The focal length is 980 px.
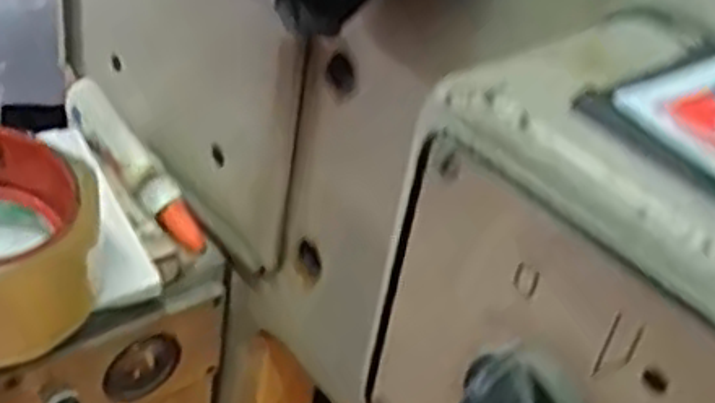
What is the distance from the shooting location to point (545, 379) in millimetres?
227

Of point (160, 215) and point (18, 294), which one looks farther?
point (160, 215)

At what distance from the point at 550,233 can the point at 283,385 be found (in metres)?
0.362

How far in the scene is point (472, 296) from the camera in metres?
0.241

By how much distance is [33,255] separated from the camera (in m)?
0.365

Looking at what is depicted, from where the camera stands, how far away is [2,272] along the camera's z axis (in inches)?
14.29

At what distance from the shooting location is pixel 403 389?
281mm

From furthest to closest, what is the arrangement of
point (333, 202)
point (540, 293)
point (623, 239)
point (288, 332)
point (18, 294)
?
point (288, 332) > point (333, 202) > point (18, 294) > point (540, 293) > point (623, 239)

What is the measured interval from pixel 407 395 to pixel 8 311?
0.178 m

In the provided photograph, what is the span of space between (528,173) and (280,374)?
13.99 inches

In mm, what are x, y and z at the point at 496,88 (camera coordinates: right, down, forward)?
(31, -25, 229)

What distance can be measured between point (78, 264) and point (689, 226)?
25.4 cm

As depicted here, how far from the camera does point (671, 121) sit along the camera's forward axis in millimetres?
216

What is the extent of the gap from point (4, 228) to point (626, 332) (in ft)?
1.043

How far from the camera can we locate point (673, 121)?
0.709 feet

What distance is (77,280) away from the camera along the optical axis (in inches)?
15.21

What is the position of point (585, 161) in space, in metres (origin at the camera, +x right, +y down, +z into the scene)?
(0.047, -0.008, 0.212)

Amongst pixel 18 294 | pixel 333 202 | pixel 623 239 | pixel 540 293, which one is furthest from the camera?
pixel 333 202

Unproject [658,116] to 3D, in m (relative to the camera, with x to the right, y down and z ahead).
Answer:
(0.063, -0.018, 0.217)

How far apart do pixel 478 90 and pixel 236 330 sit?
31.8 cm

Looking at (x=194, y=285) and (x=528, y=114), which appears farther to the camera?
(x=194, y=285)

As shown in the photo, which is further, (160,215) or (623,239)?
(160,215)

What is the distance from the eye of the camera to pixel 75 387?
1.499ft
